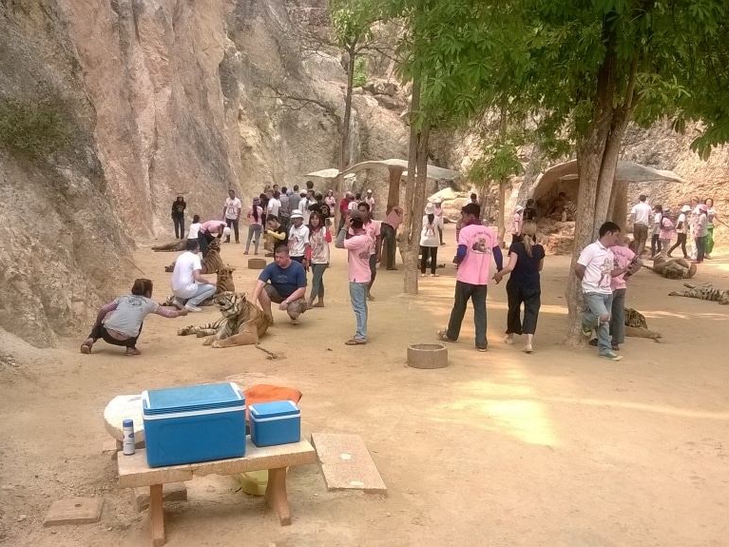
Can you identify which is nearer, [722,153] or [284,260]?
[284,260]

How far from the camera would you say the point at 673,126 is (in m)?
10.4

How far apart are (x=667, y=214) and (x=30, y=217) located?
16586mm

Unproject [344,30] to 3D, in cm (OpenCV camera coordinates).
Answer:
(-60, -721, 2088)

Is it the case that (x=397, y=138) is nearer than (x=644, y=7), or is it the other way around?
(x=644, y=7)

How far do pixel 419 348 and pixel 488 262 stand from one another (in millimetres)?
1394

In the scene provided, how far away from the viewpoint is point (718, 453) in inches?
216

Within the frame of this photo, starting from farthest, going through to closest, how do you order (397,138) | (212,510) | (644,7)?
(397,138), (644,7), (212,510)

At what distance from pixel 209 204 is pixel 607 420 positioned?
20.4 meters

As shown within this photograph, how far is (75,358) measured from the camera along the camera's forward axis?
766cm

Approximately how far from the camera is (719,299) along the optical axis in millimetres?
13256

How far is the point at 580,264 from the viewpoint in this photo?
835 cm

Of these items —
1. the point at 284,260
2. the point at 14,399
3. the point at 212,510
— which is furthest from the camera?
the point at 284,260

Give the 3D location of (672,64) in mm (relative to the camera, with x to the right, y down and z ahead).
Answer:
(4086, -2776, 9421)

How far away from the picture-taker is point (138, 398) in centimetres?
490

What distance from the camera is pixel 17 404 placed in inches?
240

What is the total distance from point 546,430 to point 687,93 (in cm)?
525

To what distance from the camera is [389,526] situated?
4.20 m

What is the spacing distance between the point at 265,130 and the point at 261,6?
6405 millimetres

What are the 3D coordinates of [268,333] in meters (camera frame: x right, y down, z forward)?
(-1.29, 0.81, 9.42)

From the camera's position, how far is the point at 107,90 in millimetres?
18917

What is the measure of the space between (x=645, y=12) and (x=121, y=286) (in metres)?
8.73

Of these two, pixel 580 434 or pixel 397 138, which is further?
pixel 397 138
